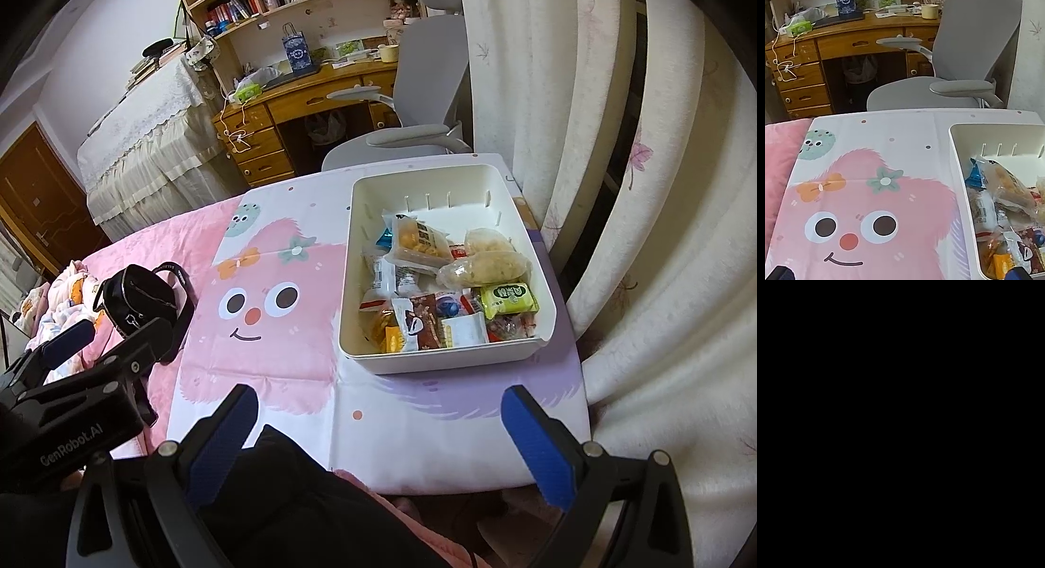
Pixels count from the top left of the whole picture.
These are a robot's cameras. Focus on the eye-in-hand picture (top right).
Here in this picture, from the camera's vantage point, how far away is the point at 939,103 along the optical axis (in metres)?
1.09

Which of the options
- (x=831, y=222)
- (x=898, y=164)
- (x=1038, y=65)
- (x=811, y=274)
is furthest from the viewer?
(x=1038, y=65)

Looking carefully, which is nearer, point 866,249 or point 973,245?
point 973,245

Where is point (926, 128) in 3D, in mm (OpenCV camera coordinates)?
(56, -31, 640)

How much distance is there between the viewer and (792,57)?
1.35m

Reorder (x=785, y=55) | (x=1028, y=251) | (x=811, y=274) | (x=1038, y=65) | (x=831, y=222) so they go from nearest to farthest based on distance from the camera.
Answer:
1. (x=1028, y=251)
2. (x=811, y=274)
3. (x=831, y=222)
4. (x=1038, y=65)
5. (x=785, y=55)

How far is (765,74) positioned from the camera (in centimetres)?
145.1

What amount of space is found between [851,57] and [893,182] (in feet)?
4.95

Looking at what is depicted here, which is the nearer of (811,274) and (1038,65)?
(811,274)

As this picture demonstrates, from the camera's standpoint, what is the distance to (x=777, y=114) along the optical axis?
63.35 inches

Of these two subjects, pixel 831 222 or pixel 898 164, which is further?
pixel 898 164

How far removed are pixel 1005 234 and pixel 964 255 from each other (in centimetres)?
8.2

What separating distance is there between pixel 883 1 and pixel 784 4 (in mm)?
704

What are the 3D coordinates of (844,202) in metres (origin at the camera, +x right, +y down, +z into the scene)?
(-0.121, 0.121, 0.474)

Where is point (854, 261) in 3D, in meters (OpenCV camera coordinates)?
(-0.085, 0.201, 0.376)

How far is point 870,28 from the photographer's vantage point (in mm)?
1286

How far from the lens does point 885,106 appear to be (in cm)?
110.0

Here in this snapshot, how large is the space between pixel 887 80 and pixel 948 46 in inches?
33.66

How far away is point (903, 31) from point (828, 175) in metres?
1.03

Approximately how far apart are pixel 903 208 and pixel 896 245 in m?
0.08

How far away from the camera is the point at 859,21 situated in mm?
1387

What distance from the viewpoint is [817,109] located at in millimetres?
1604

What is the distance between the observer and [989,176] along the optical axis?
425mm
